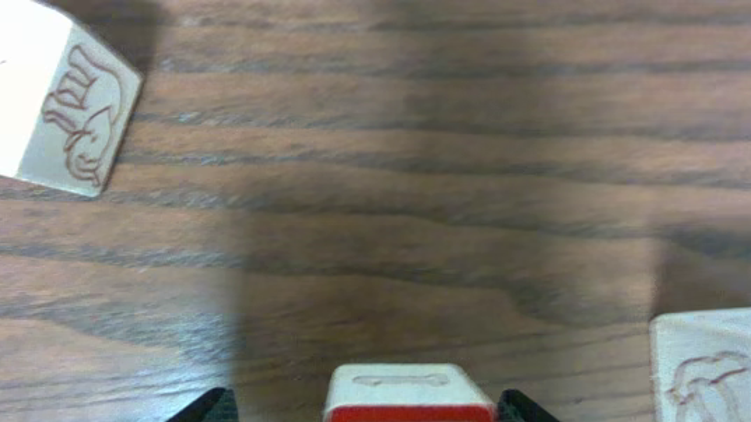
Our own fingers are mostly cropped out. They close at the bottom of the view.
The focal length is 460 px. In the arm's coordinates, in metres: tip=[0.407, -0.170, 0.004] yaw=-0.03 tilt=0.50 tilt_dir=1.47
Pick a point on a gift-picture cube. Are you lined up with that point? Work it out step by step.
Gift-picture cube: pixel (24, 88)
Spot straight below the gripper: (357, 412)
Error right in the picture ≈ -0.059 m
Error up in the picture ≈ 0.060 m
Picture right, in the arm's axes = (cos(yaw), sin(yaw)) = (cos(-0.03), sin(-0.03)) = (1.000, -0.030)
Picture up, in the arm's axes = (-sin(yaw), cos(yaw)) = (0.030, 1.000)
Move = error right × picture right + error up × picture up = -0.059 × (1.000, -0.030) + 0.060 × (0.030, 1.000) = (-0.057, 0.062) m
Goal = tip + move = (0.407, -0.170) + (-0.057, 0.062) = (0.350, -0.108) m
Length of the move = √((-0.057)² + 0.062²) = 0.084 m
Lined up (within 0.02 m)? 0.084 ≥ 0.02, so no
